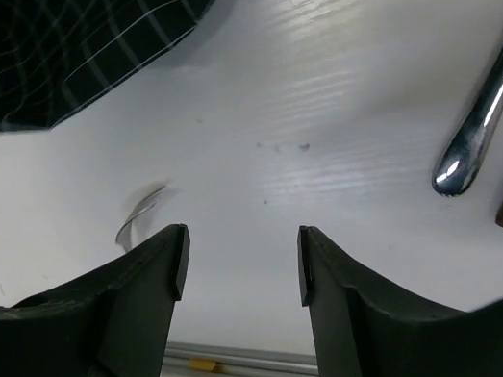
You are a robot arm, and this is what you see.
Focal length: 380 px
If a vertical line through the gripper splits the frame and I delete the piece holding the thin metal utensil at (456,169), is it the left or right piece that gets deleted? right
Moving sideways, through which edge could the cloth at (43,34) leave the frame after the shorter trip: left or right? left
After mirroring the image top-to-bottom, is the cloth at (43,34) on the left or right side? left
